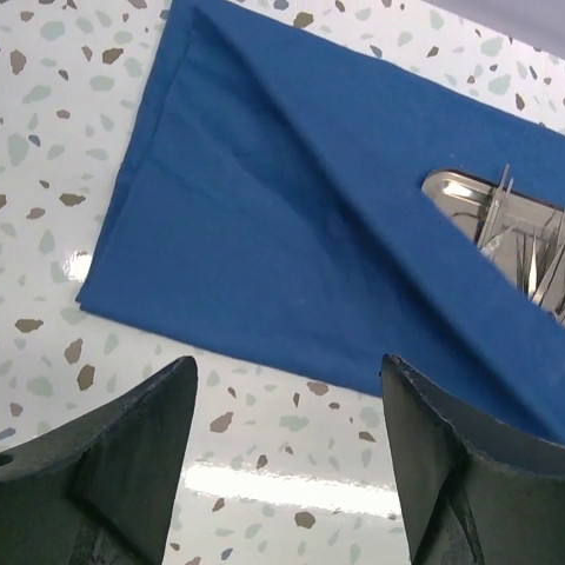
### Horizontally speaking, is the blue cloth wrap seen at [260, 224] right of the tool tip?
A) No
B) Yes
A) No

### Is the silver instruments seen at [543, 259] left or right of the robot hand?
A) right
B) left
A) right

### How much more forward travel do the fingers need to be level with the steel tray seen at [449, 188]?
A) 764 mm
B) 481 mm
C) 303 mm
C) 303 mm

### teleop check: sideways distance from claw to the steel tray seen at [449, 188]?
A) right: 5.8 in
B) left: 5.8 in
A) right: 5.8 in

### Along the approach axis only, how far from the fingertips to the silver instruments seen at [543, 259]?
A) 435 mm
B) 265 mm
B) 265 mm

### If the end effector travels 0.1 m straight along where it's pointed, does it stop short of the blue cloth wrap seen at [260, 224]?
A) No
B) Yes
B) Yes

